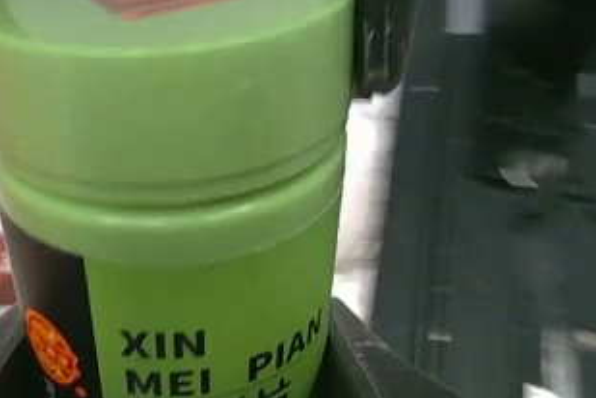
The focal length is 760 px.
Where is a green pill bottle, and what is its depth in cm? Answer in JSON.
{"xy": [161, 72], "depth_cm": 7.5}
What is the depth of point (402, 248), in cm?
39.1
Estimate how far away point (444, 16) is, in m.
0.48
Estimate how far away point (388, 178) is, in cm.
41.0
